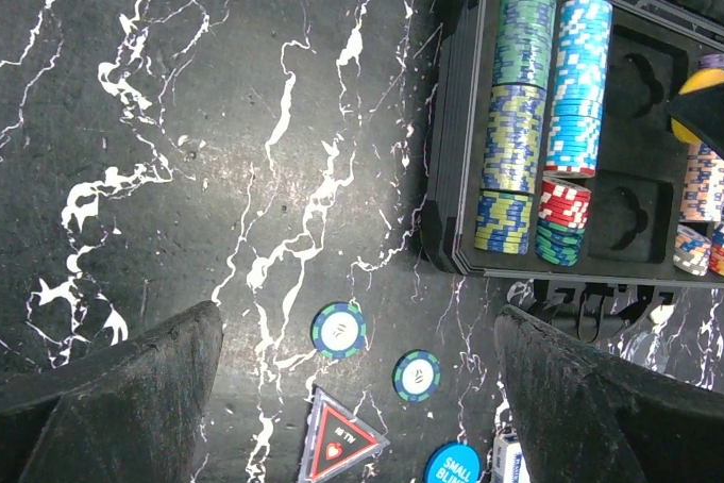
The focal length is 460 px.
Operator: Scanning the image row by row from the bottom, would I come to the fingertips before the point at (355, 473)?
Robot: No.
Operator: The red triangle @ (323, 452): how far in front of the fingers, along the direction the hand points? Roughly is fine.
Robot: 2 cm.
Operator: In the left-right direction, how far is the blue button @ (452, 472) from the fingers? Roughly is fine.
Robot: Roughly 7 cm right.
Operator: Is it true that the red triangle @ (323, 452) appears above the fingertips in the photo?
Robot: No.
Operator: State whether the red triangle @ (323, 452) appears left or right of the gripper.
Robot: Left!
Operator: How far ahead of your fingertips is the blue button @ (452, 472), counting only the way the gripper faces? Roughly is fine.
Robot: I'd say 2 cm.
